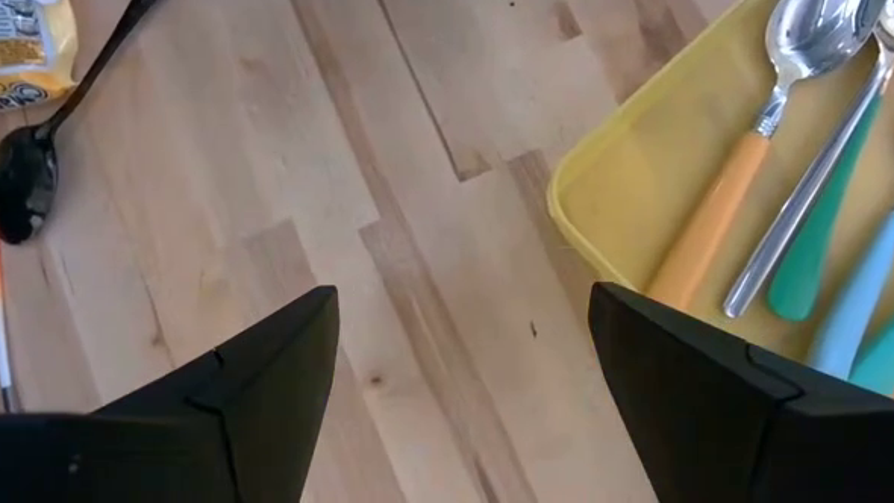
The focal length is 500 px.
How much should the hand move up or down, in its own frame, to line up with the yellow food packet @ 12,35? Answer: 60 mm up
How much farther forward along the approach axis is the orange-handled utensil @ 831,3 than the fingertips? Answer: 153 mm
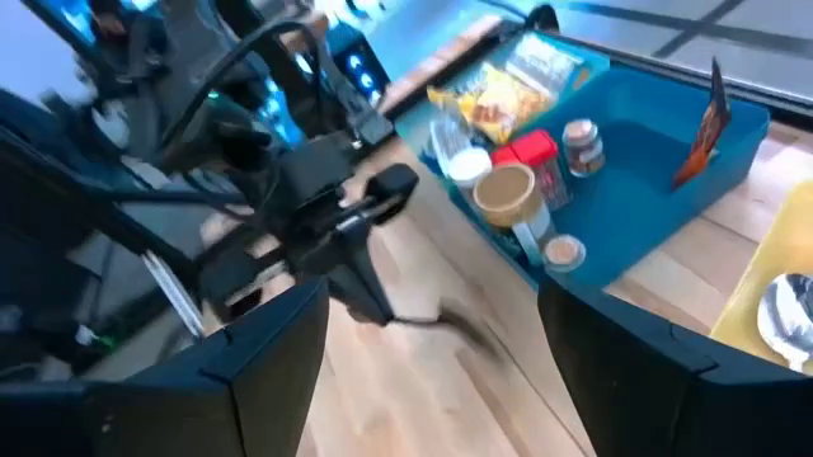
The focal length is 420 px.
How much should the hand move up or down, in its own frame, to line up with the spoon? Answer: 106 mm down
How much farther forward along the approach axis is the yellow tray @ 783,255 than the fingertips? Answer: 213 mm
